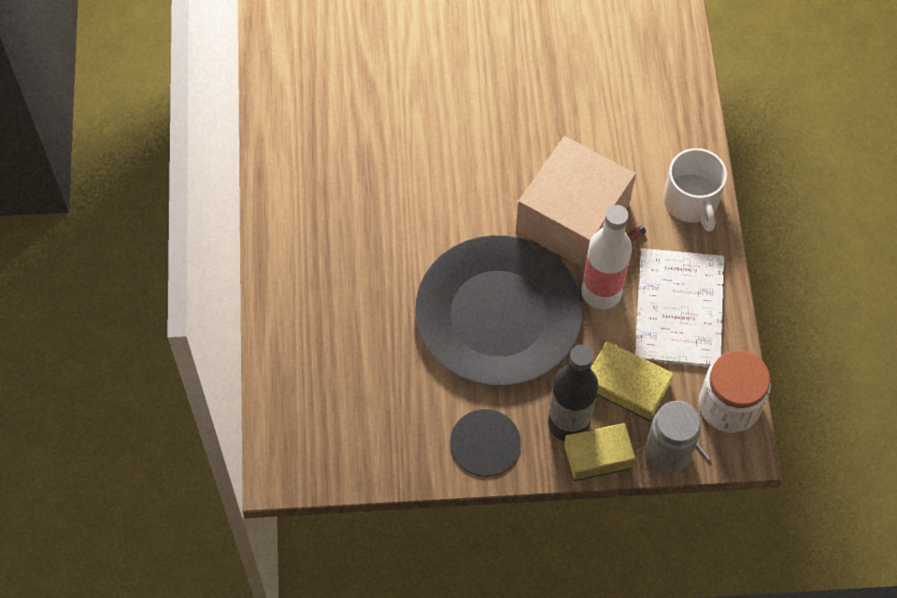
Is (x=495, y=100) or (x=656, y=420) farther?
(x=495, y=100)

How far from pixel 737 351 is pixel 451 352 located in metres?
0.408

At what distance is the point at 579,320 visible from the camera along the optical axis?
2.450 meters

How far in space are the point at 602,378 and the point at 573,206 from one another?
25.9cm

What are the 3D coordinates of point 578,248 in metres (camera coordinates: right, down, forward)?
(0.191, -0.075, 2.466)

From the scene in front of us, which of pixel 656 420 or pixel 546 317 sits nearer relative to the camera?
pixel 656 420

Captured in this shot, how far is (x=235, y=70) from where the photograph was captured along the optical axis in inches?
103.03

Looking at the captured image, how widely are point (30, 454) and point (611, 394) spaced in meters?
1.186

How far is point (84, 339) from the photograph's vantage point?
3137 millimetres

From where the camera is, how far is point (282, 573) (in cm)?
294.0

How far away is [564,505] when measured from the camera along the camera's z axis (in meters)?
3.000

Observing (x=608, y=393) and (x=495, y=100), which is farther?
(x=495, y=100)

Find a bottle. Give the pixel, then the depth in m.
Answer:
(607, 261), 2.351 m

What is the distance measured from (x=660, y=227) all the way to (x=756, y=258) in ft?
2.413

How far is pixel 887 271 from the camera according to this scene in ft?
10.547

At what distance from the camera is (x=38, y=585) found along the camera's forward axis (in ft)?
9.601

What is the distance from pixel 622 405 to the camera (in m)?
2.401

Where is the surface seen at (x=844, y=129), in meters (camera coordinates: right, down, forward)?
(0.789, -0.338, 3.357)
